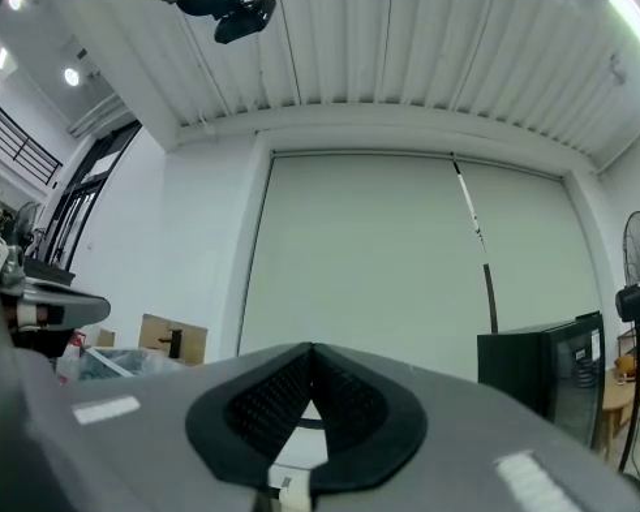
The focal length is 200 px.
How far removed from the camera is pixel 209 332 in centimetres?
102.2

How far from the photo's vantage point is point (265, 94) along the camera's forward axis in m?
1.409

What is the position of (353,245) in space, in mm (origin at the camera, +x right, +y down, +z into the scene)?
(235, -72, 1348)

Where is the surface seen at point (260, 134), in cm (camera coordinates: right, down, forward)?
(-54.0, -109.9, 155.6)

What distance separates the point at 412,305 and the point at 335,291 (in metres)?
0.506

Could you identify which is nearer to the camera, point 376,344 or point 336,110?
point 376,344

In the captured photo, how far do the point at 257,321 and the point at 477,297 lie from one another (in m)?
1.513

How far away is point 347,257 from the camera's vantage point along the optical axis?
132.5 cm

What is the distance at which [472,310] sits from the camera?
44.72 inches

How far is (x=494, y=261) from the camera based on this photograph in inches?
48.08

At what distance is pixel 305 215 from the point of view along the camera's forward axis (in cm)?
145.6

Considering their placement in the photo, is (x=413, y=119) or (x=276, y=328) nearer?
(x=276, y=328)

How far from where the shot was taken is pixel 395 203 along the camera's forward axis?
4.694 ft

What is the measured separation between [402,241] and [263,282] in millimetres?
1002

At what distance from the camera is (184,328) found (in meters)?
1.029

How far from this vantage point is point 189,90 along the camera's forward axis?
125.1cm

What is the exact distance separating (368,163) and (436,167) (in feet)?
2.042

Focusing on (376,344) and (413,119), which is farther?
(413,119)

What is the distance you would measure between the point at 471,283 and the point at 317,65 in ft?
6.585

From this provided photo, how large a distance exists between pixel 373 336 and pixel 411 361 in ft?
0.944

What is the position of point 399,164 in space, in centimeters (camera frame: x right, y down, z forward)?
(69.9, -78.8, 155.4)
